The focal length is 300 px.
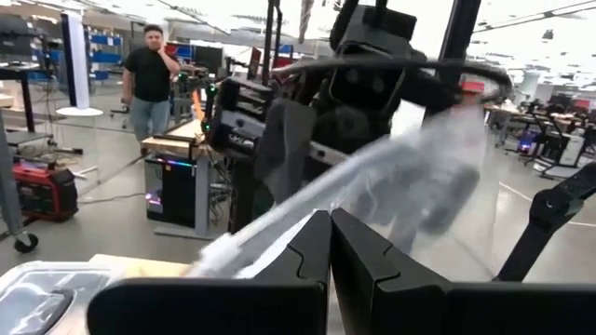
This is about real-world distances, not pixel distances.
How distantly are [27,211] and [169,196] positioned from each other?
105.3cm

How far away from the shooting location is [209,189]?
2.260 m

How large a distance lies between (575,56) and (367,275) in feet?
18.067

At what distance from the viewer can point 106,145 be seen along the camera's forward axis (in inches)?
160.92

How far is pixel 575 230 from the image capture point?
3471 millimetres

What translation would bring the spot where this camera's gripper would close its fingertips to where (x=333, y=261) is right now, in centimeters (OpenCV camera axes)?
(0.0, 0.8, -2.0)

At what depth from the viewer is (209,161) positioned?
2131 mm

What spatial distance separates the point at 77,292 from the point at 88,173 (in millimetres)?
3244

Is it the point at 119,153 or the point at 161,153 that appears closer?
the point at 161,153

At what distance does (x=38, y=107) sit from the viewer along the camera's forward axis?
11.728 ft

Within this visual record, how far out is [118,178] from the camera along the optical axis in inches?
124.85

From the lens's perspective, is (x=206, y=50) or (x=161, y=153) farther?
(x=206, y=50)

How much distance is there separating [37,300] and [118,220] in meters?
2.192

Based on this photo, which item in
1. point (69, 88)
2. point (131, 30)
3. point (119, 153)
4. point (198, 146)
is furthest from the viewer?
point (131, 30)

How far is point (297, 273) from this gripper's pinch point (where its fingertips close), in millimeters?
50

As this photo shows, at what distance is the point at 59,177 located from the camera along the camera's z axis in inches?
88.21

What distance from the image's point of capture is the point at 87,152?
3756 millimetres

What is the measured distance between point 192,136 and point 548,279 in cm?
306.9

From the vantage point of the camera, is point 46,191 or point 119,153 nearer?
point 46,191

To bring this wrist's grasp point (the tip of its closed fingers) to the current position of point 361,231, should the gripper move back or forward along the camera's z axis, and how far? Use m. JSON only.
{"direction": "back", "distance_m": 0.026}

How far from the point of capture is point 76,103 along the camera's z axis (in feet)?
9.799

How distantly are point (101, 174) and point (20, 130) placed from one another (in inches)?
48.94

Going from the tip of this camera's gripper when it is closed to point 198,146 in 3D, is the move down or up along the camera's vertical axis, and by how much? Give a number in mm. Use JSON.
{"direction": "up", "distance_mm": 180}

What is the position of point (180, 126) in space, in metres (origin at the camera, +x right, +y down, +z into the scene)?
(-1.000, -0.367, 2.515)

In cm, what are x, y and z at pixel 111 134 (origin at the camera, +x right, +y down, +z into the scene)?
(-290.4, -54.8, 460.9)

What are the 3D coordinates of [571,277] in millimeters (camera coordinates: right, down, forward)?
(2300, 914, 2529)

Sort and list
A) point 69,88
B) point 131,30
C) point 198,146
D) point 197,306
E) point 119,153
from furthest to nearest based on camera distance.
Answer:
point 131,30 → point 119,153 → point 69,88 → point 198,146 → point 197,306
